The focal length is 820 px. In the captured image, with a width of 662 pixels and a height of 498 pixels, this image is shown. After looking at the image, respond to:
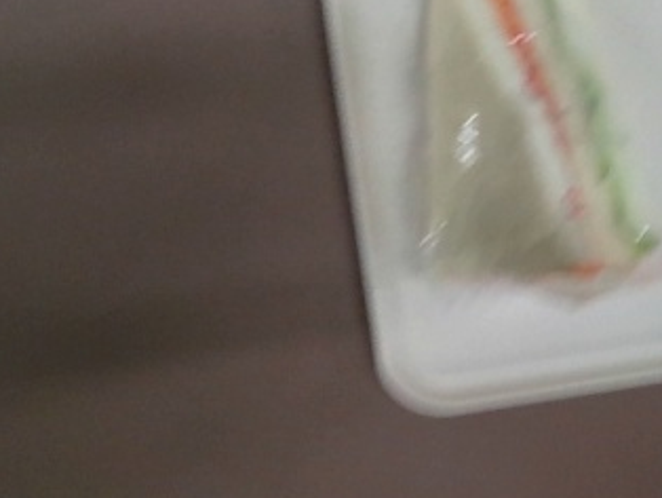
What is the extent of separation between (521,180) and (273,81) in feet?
0.367

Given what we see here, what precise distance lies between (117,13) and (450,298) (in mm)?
186

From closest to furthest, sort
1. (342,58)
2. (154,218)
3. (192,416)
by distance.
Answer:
1. (342,58)
2. (154,218)
3. (192,416)

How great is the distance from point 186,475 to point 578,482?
20.0 cm

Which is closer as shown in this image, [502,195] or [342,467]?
[502,195]

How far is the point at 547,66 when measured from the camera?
33.1 centimetres

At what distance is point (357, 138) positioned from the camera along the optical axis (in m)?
0.347

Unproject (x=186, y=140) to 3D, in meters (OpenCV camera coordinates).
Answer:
(-0.060, -0.046, 0.351)

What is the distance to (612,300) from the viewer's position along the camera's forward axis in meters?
0.376

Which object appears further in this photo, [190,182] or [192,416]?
[192,416]

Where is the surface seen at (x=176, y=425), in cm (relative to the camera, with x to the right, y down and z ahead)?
(-7.4, 8.5, 39.9)

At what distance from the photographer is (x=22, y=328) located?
0.379 meters

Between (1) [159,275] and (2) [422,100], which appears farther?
(1) [159,275]

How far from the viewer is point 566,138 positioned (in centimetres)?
32.9

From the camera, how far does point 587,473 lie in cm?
41.3

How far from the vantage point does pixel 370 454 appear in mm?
407

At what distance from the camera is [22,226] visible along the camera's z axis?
0.362m

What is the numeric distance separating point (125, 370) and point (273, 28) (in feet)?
0.562

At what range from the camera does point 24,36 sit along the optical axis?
33.5 cm

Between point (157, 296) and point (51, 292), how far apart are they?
0.046 meters

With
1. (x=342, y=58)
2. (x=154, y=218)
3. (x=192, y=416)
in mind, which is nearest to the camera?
(x=342, y=58)

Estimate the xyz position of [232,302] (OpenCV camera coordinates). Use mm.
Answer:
(-44, 25, 377)

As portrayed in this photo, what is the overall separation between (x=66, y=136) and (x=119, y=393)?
123 mm
